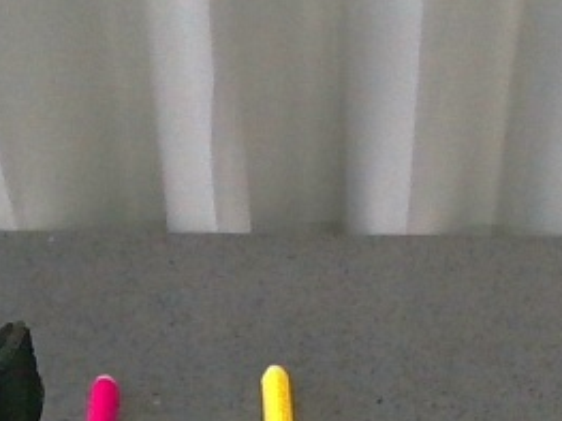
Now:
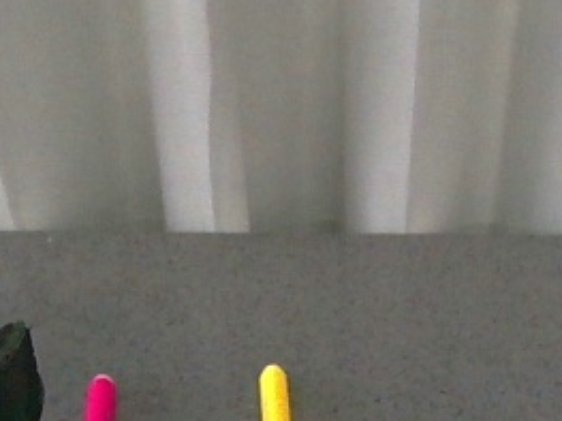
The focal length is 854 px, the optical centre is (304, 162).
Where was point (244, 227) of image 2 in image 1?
[246, 227]
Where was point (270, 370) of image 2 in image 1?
[272, 371]
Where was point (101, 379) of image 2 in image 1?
[103, 379]
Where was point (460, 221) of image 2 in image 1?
[462, 221]
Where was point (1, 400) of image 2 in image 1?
on the gripper
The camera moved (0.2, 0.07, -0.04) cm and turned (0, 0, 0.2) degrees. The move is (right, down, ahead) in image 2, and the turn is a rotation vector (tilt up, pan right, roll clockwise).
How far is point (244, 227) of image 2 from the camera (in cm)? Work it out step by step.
In image 1: (246, 227)
Lens distortion: small
With the camera's turn undone = (246, 227) rotated by (0, 0, -0.2) degrees = (246, 227)
Shift in x = 246 − 244 = 2 px, too small to triangulate
Estimated depth ≈ 66.4 cm
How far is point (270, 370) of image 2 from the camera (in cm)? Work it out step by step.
In image 1: (272, 371)
Lens distortion: small
With the camera's turn undone = (272, 371) rotated by (0, 0, -0.2) degrees = (273, 371)
Shift in x = 273 − 270 = 3 px, too small to triangulate
Estimated depth ≈ 49.7 cm
